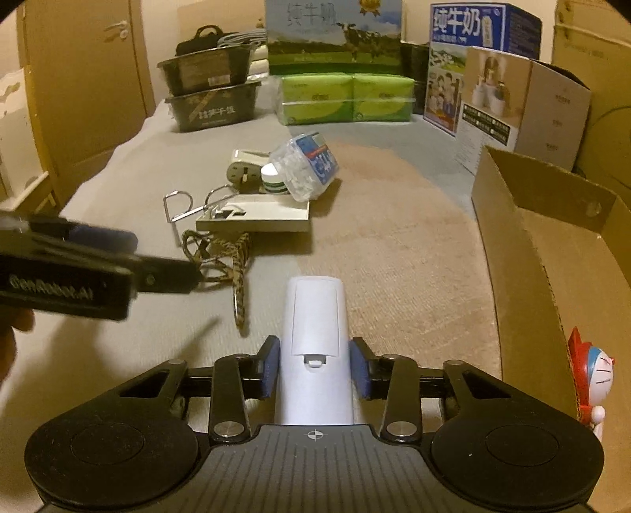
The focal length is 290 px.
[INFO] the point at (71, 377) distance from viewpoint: 0.14 meters
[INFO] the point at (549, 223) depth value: 0.26 meters
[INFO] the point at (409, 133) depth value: 0.46 meters
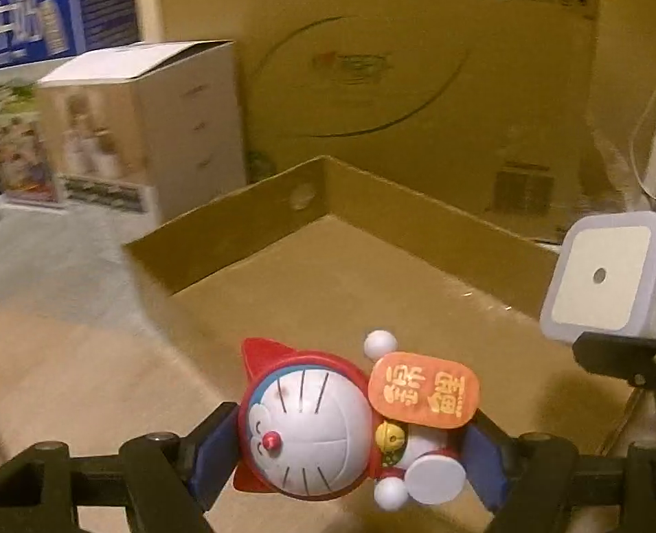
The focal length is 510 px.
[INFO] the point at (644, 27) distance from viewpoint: 0.70 meters
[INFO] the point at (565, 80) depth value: 0.37 meters
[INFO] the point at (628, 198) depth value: 0.52 meters
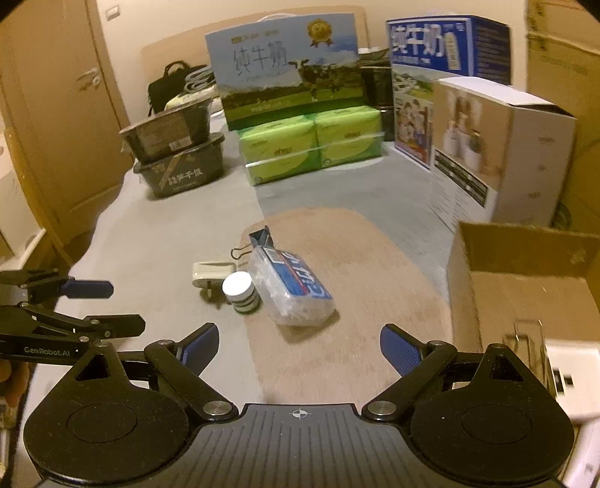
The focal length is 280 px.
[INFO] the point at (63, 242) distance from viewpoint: 1.55 meters
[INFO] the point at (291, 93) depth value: 0.45 meters
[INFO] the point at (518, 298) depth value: 0.22 meters
